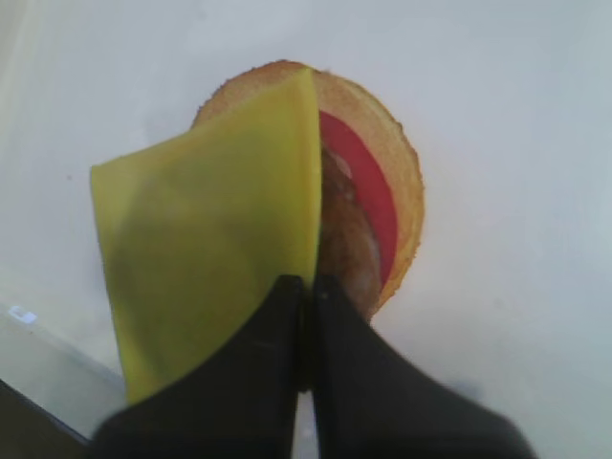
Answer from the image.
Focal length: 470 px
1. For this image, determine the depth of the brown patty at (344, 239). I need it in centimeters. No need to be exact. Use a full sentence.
The brown patty at (344, 239) sits 13cm from the camera.
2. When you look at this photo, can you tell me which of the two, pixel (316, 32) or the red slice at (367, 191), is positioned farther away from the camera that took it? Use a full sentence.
Between pixel (316, 32) and the red slice at (367, 191), the more distant from the lens is pixel (316, 32).
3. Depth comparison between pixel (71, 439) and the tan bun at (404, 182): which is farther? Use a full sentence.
Of pixel (71, 439) and the tan bun at (404, 182), the one farther from the camera is pixel (71, 439).
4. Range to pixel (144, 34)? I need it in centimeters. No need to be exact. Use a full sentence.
The depth of pixel (144, 34) is 20cm.
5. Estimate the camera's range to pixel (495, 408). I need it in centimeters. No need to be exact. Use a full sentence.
The z-distance from the camera to pixel (495, 408) is 16cm.
